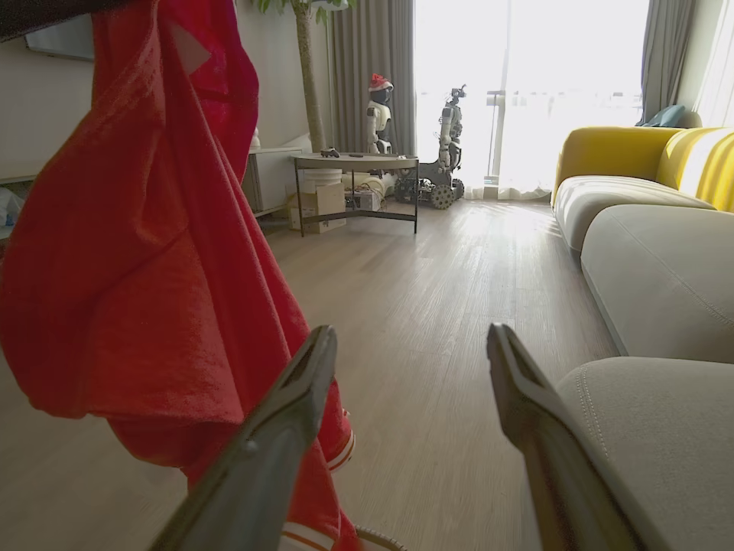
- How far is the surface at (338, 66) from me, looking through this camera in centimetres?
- I'd estimate 366 cm.
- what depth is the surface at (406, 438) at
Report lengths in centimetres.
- About 83 cm.
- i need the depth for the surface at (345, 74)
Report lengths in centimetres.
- Looks like 366 cm.
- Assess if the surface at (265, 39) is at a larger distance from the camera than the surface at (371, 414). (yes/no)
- yes
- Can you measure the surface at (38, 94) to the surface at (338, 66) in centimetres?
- ~264 cm
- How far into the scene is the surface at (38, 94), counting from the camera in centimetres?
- It's about 158 cm away.
